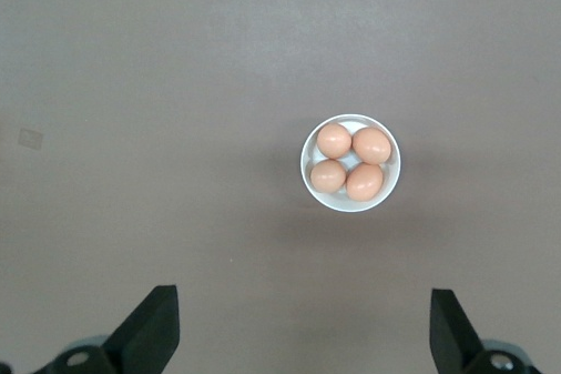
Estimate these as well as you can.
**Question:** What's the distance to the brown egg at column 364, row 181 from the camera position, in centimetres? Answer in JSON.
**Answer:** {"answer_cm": 51.6}

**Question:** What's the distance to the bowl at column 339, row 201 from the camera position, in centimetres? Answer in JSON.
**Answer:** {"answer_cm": 52.8}

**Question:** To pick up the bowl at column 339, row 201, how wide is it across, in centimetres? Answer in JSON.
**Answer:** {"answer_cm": 12.1}

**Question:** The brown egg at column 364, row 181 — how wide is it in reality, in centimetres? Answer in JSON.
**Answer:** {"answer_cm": 4.3}

